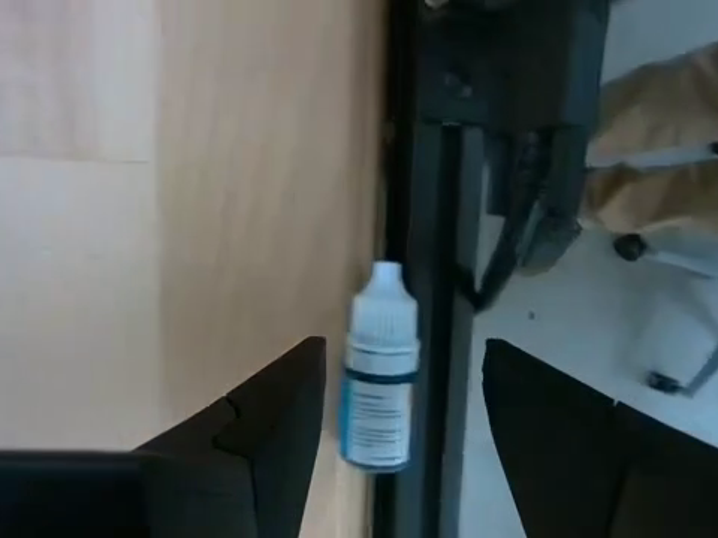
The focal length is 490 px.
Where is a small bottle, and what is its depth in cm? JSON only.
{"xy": [380, 360], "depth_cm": 11.2}
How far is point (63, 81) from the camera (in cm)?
10.3
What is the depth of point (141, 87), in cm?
10.8
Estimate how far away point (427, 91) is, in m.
0.114
